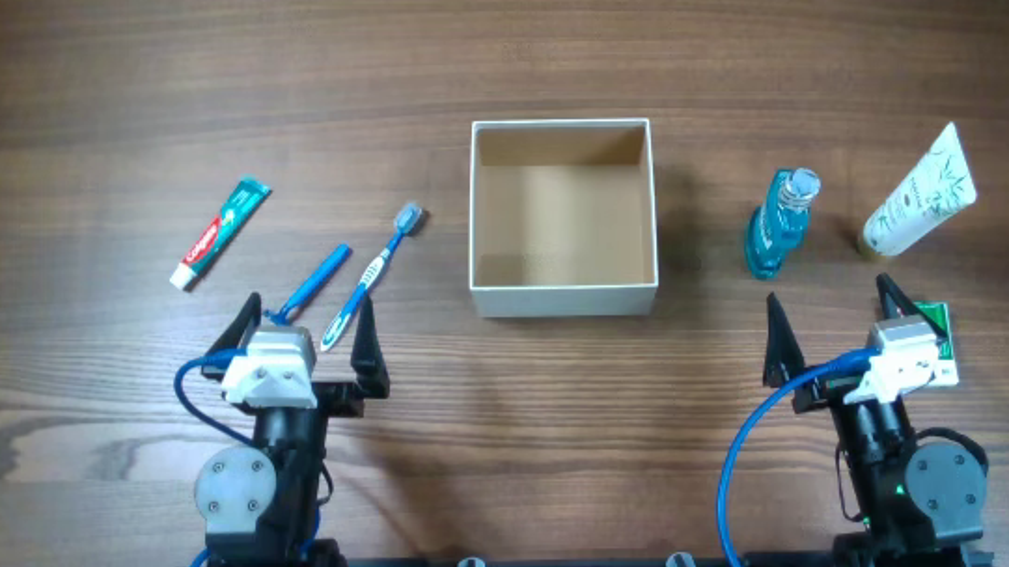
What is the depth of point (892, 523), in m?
0.651
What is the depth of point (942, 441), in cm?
59.8
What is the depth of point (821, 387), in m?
0.676
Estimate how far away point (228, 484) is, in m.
0.588
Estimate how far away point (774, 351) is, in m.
0.736
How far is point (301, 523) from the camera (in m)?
0.657
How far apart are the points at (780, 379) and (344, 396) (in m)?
0.351
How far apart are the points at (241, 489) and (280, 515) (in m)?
0.042
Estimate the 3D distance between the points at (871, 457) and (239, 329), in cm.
52.5
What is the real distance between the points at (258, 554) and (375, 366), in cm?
16.5
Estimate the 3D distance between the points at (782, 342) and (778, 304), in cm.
3.9
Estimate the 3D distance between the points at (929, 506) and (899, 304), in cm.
19.3
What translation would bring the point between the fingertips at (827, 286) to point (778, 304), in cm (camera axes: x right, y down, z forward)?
-4.7, 1.6, -1.8
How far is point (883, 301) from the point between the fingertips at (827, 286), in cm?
5.3
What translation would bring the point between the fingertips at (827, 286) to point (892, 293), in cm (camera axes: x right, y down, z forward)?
5.1, 0.6, -1.5
